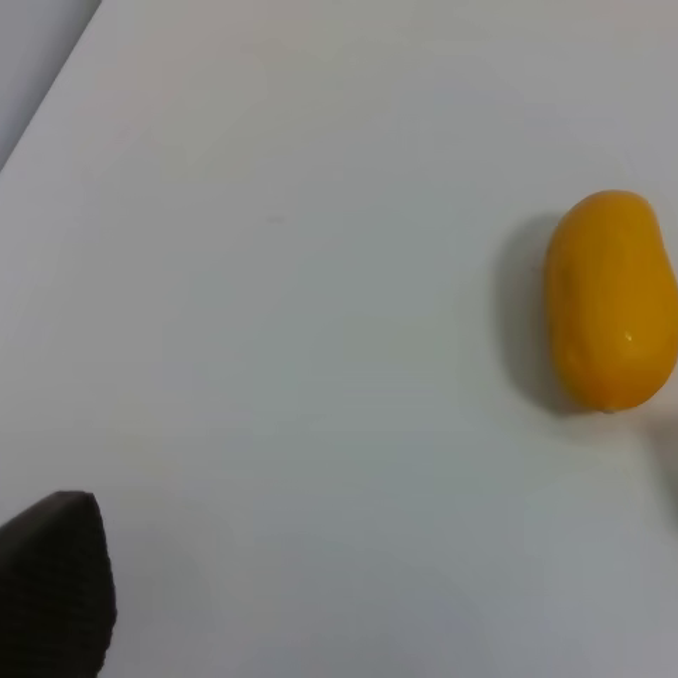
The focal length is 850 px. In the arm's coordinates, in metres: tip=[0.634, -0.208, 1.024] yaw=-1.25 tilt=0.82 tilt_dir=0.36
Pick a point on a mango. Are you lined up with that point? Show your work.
Mango: pixel (617, 321)
Where the gripper would land if it went straight down: (469, 665)
Gap right in the picture ≈ 0.056 m
Gap up in the picture ≈ 0.110 m
Picture right, in the arm's axes = (cos(yaw), sin(yaw)) = (cos(-1.25), sin(-1.25)) = (0.315, -0.949)
Picture up, in the arm's axes = (-sin(yaw), cos(yaw)) = (0.949, 0.315)
Move = gap right × picture right + gap up × picture up = 0.056 × (0.315, -0.949) + 0.110 × (0.949, 0.315) = (0.122, -0.018) m
New position = tip + move = (0.634, -0.208) + (0.122, -0.018) = (0.756, -0.226) m
Length of the move = √(0.122² + (-0.018)²) = 0.123 m
Lined up (within 0.02 m)? 0.123 ≥ 0.02, so no
